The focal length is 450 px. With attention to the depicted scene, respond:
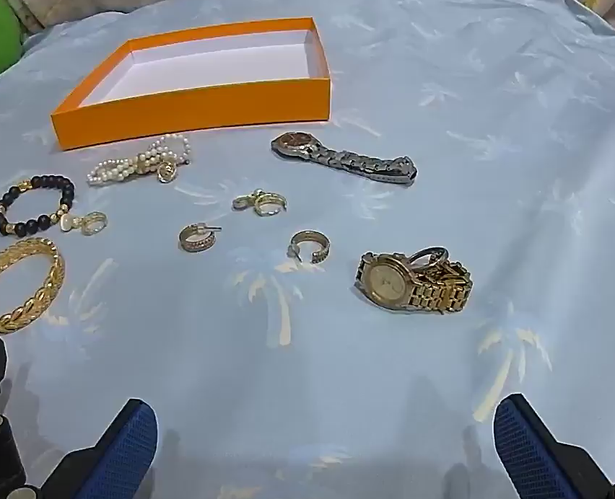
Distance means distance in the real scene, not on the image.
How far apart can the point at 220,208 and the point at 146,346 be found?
0.090 m

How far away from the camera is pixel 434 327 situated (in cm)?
16.8

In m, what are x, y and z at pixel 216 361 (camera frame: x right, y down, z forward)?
(-0.034, 0.041, 0.160)

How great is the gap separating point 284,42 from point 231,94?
0.651 feet

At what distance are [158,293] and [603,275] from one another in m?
0.207

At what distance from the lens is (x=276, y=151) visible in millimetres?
276

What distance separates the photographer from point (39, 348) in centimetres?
16.6

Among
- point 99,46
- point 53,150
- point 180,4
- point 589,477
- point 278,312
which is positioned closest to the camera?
point 589,477

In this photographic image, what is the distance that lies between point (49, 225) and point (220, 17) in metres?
0.414

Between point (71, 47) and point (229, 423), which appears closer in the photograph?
point (229, 423)

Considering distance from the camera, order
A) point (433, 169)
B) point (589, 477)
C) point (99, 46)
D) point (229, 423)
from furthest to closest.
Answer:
point (99, 46) → point (433, 169) → point (229, 423) → point (589, 477)

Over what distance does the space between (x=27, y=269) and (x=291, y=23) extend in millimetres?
367

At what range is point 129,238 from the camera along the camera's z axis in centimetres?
21.8

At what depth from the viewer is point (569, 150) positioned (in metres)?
0.274

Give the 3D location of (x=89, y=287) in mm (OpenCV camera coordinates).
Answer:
(-103, 16, 193)

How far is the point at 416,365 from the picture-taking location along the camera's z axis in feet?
0.507

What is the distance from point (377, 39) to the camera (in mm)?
450

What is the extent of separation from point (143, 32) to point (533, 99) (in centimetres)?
47.1

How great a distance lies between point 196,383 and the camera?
0.502ft

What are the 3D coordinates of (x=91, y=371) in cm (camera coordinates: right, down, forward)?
(-8.6, 4.6, 15.7)

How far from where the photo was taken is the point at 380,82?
364 millimetres

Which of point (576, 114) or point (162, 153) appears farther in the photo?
point (576, 114)
